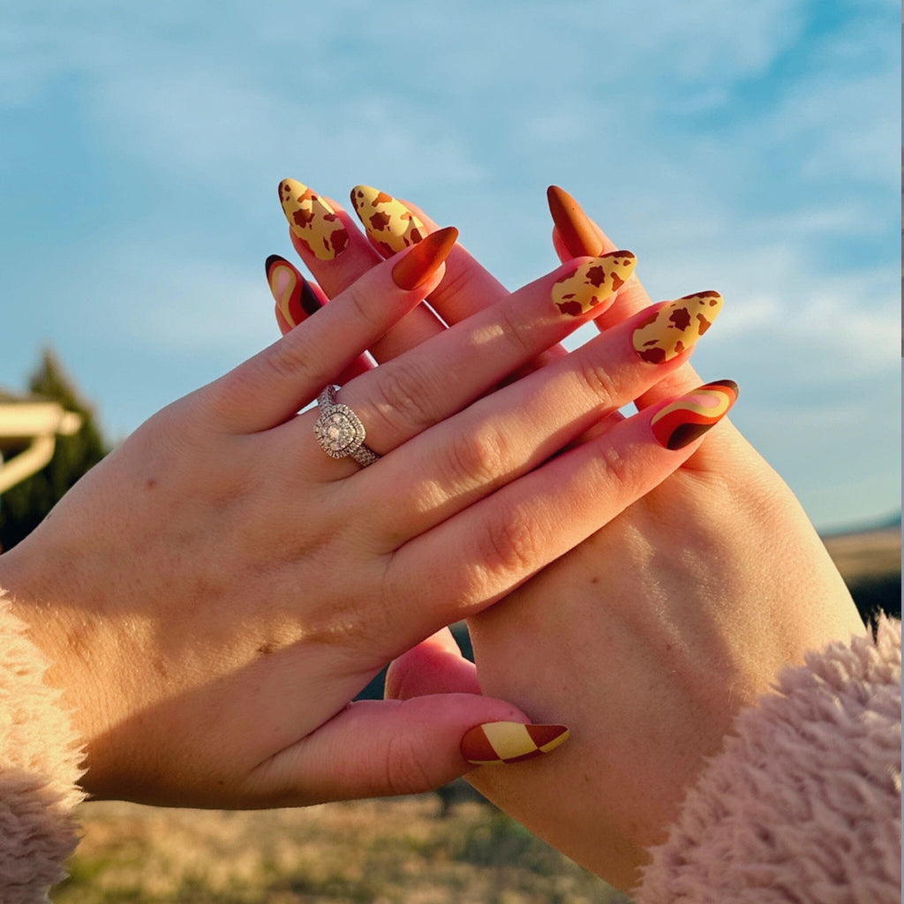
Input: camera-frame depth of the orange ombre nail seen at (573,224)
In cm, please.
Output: approximately 27.9 cm
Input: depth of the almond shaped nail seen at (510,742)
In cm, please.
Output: approximately 25.7 cm
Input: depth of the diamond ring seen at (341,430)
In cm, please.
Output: approximately 27.6 cm
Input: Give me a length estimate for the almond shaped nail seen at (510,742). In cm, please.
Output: approximately 2.1 cm
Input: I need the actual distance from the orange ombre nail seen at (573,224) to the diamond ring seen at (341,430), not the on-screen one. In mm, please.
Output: approximately 66 mm
